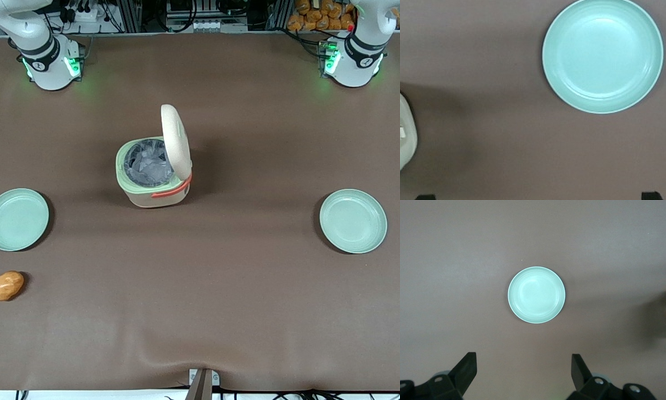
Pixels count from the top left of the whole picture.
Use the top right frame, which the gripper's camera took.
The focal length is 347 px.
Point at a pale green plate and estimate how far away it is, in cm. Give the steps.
Position in the image: (604, 55)
Endpoints: (541, 54), (663, 54)
Apparent span = 663 - 541 = 122 px
Physical span: about 20.1 cm
Distance = focal length * physical span / apparent span = 347 * 20.1 / 122 = 57.2 cm
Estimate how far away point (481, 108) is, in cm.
62.1
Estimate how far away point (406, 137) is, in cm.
57.2
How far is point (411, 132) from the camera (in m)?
0.594
